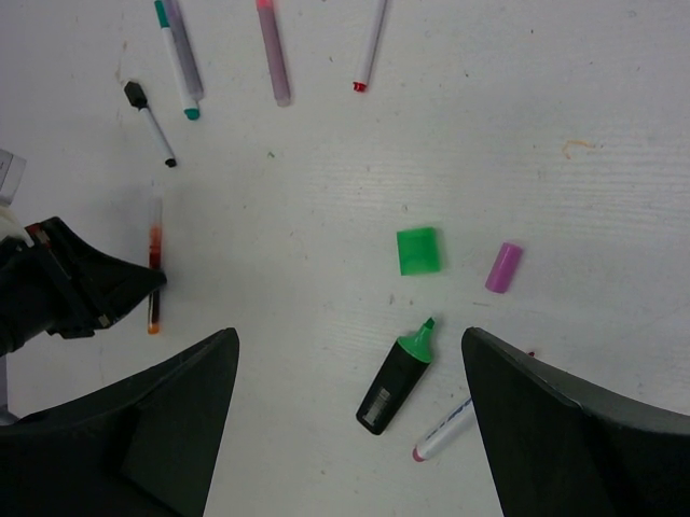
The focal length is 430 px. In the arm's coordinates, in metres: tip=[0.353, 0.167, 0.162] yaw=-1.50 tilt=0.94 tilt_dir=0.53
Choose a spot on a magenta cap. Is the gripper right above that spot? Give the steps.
Magenta cap: pixel (507, 263)
Going straight down, the gripper lands at: (470, 279)
Error right in the picture ~ 0.025 m
Error up in the picture ~ 0.012 m
Picture right, in the arm's axes = (cos(yaw), sin(yaw)) = (cos(-1.50), sin(-1.50)) = (0.071, -0.997)
Picture up, in the arm's axes = (-sin(yaw), cos(yaw)) = (0.997, 0.071)
Move = error right * picture right + error up * picture up = 0.025 * (0.071, -0.997) + 0.012 * (0.997, 0.071) = (0.014, -0.024) m
Goal = tip + move = (0.353, 0.167) + (0.014, -0.024) = (0.367, 0.143) m
Length of the move = sqrt(0.014**2 + (-0.024)**2) = 0.028 m
Lined up (within 0.02 m)? 0.028 >= 0.02, so no
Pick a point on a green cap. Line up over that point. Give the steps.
Green cap: pixel (415, 345)
Going straight down, the gripper lands at: (470, 279)
Error right in the picture ~ -0.032 m
Error up in the picture ~ -0.045 m
Picture right, in the arm's axes = (cos(yaw), sin(yaw)) = (cos(-1.50), sin(-1.50)) = (0.071, -0.997)
Picture up, in the arm's axes = (-sin(yaw), cos(yaw)) = (0.997, 0.071)
Move = error right * picture right + error up * picture up = -0.032 * (0.071, -0.997) + (-0.045) * (0.997, 0.071) = (-0.047, 0.029) m
Goal = tip + move = (0.353, 0.167) + (-0.047, 0.029) = (0.306, 0.196) m
Length of the move = sqrt((-0.047)**2 + 0.029**2) = 0.055 m
Already lined up (within 0.02 m)? 0.055 >= 0.02, so no
